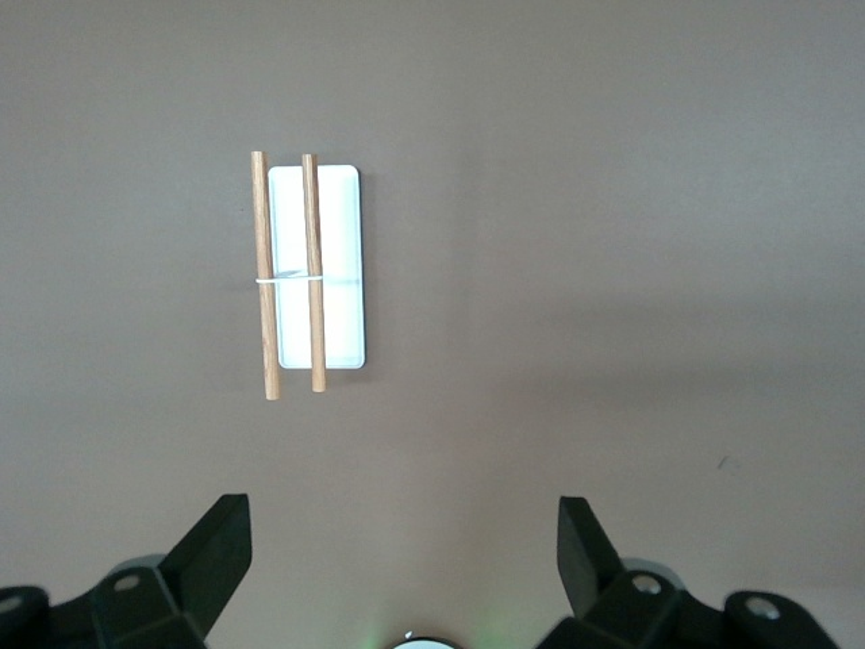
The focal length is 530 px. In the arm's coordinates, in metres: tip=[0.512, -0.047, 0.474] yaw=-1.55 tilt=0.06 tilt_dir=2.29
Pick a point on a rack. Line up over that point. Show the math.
Rack: pixel (314, 271)
Going straight down, the gripper lands at: (445, 332)
Gap right in the picture ~ -0.137 m
Gap up in the picture ~ 0.078 m
Picture right, in the arm's axes = (cos(yaw), sin(yaw)) = (cos(-1.55), sin(-1.55)) = (0.021, -1.000)
Picture up, in the arm's axes = (-sin(yaw), cos(yaw)) = (1.000, 0.021)
Move = gap right * picture right + gap up * picture up = -0.137 * (0.021, -1.000) + 0.078 * (1.000, 0.021) = (0.075, 0.139) m
Goal = tip + move = (0.512, -0.047) + (0.075, 0.139) = (0.587, 0.092) m
Distance to move = sqrt(0.075**2 + 0.139**2) = 0.158 m
Lined up before moving (within 0.02 m)? 0.158 >= 0.02, so no
